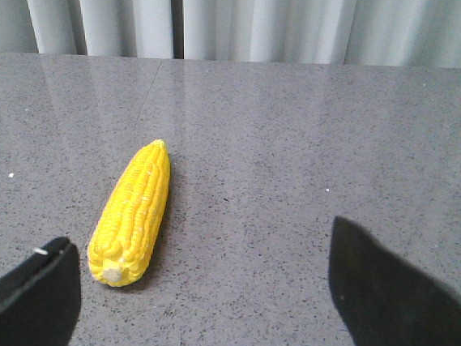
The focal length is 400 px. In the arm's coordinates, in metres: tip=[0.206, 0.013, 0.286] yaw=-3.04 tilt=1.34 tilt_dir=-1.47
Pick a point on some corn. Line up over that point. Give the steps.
Corn: pixel (133, 212)
Spot straight below the gripper: below the picture
Gap right in the picture ≈ -0.060 m
Gap up in the picture ≈ 0.158 m
Picture right, in the arm's axes = (cos(yaw), sin(yaw)) = (cos(-3.04), sin(-3.04)) = (-0.995, -0.101)
Picture up, in the arm's axes = (-sin(yaw), cos(yaw)) = (0.101, -0.995)
Move = gap right × picture right + gap up × picture up = -0.060 × (-0.995, -0.101) + 0.158 × (0.101, -0.995) = (0.076, -0.151) m
Target = tip + move = (0.206, 0.013) + (0.076, -0.151) = (0.282, -0.138) m
Distance to move = √(0.076² + (-0.151)²) = 0.169 m
Lined up before moving (within 0.02 m)? 0.169 ≥ 0.02, so no
